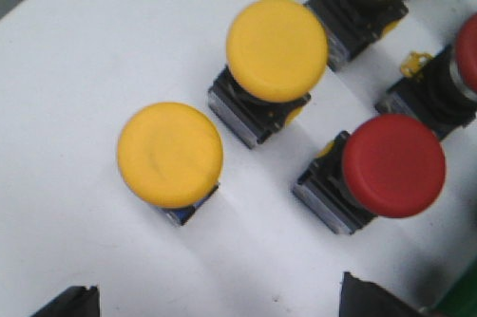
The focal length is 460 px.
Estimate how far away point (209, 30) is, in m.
0.25
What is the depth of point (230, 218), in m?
0.24
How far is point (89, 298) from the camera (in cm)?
10.8
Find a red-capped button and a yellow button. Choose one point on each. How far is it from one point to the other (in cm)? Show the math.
Red-capped button: pixel (394, 168), depth ≈ 16.9 cm
Yellow button: pixel (276, 38), depth ≈ 17.1 cm
Difference in the image plane ≈ 6.4 cm
Depth difference = 17.1 − 16.9 = 0.2 cm
Total distance = √(difference in the image plane² + depth difference²) = √(6.4² + 0.2²) = 6.4 cm
